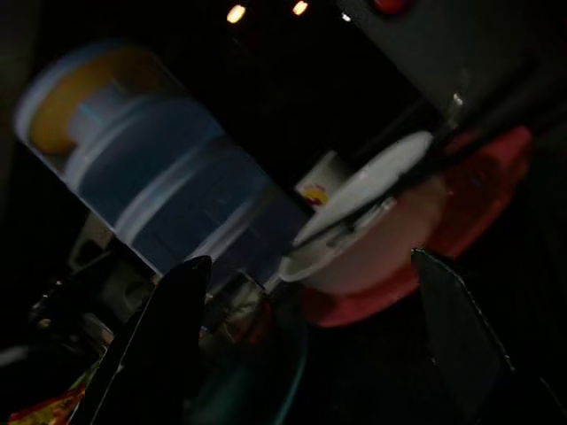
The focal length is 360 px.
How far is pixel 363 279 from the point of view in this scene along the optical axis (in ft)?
0.732

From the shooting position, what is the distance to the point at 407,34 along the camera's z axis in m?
0.333

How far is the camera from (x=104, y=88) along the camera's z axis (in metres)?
0.483

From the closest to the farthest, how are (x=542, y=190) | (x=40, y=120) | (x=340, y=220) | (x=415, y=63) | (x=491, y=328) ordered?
(x=491, y=328) → (x=542, y=190) → (x=340, y=220) → (x=415, y=63) → (x=40, y=120)

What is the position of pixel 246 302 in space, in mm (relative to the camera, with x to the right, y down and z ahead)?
(-27, 68, 244)

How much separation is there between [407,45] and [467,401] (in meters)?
0.337

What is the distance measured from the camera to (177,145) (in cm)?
50.4

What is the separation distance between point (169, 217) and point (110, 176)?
0.324 feet

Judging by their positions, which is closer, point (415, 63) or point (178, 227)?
point (415, 63)

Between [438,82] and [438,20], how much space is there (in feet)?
0.182

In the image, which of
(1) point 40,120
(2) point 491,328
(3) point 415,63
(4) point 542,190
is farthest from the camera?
(1) point 40,120

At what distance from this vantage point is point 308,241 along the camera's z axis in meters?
0.322

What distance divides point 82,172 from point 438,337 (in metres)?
0.507

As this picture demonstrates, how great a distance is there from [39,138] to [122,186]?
5.25 inches

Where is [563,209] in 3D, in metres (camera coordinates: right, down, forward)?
(0.140, 0.003, 0.178)

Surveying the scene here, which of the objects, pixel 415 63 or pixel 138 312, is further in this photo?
pixel 415 63

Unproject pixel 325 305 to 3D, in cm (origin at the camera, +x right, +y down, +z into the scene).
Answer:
(2.9, 7.3, 25.3)

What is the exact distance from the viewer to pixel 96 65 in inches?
18.81

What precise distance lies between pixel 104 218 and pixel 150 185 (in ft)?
0.314

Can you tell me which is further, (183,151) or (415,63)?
(183,151)

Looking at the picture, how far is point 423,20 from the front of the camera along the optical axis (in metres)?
0.319

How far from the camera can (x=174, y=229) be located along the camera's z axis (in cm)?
50.5

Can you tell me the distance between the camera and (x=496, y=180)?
20.2 centimetres
